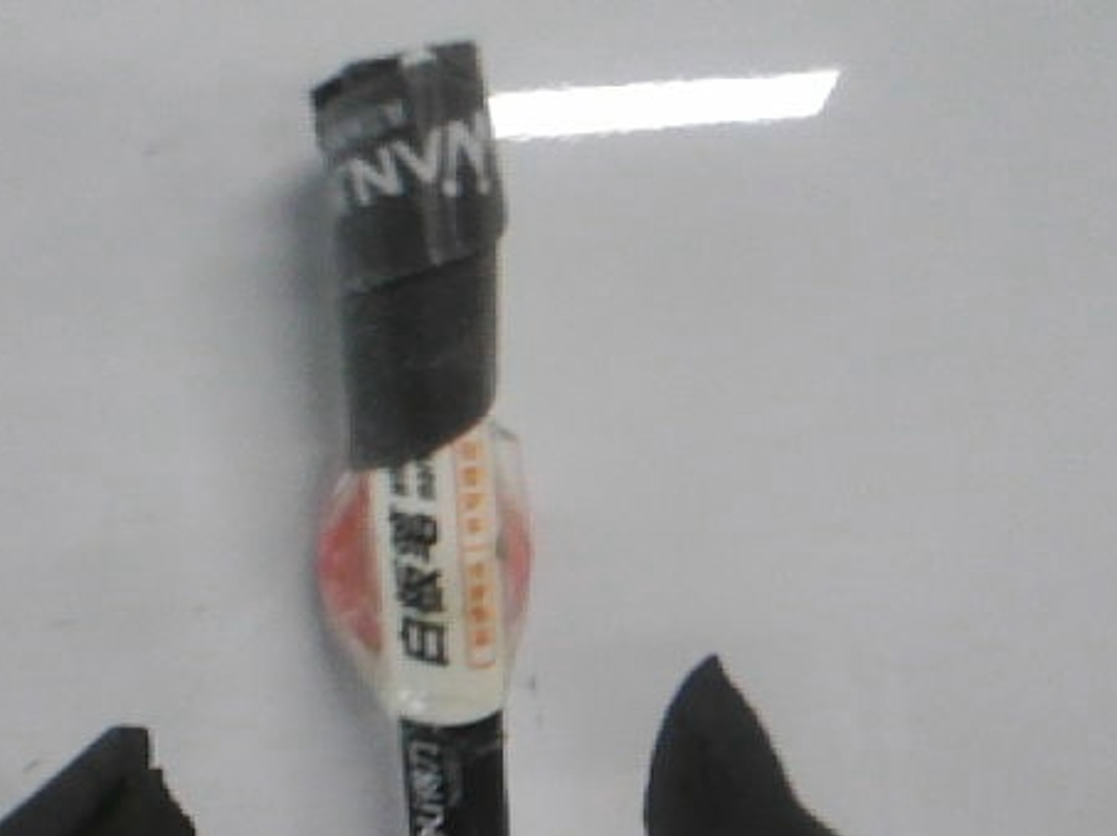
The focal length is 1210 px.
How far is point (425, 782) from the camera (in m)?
0.161
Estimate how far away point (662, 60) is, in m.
0.156
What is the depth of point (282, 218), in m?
0.159
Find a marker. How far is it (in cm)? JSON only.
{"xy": [425, 543], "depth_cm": 14.9}
